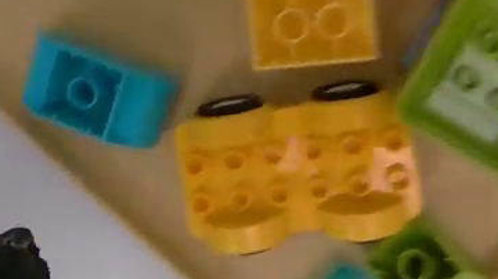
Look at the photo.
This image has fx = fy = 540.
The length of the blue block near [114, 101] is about 2 in.
